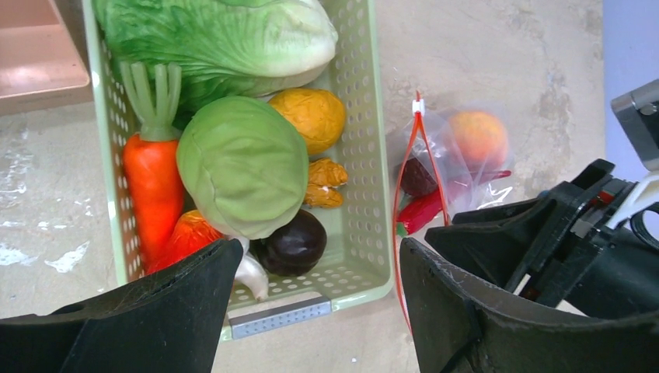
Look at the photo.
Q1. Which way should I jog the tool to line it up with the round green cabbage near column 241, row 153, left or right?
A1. Left.

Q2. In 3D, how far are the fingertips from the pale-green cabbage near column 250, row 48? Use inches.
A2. Roughly 6.6 inches.

